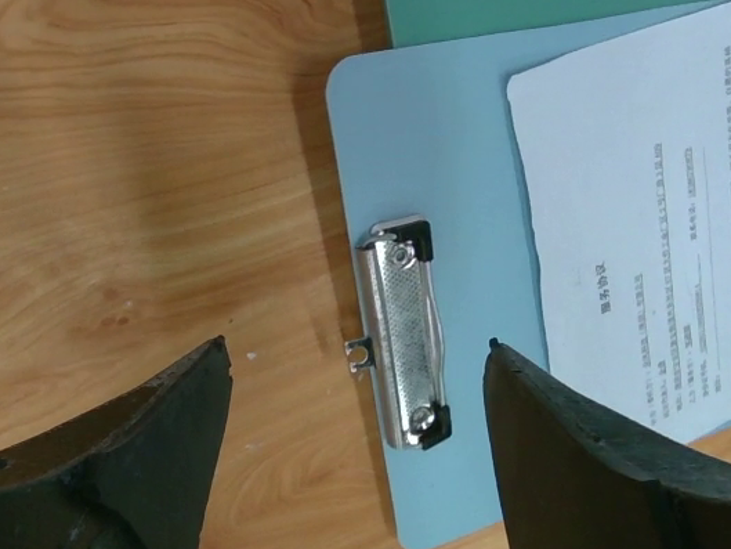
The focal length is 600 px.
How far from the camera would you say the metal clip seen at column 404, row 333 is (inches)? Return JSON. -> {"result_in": 9.3}
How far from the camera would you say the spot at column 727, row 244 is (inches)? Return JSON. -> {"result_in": 11.7}
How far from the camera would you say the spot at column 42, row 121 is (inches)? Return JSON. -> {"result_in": 7.9}
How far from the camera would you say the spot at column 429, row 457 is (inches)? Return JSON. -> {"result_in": 10.6}
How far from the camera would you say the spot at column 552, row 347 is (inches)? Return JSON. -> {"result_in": 11.0}
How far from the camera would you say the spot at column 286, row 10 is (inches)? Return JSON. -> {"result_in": 8.5}
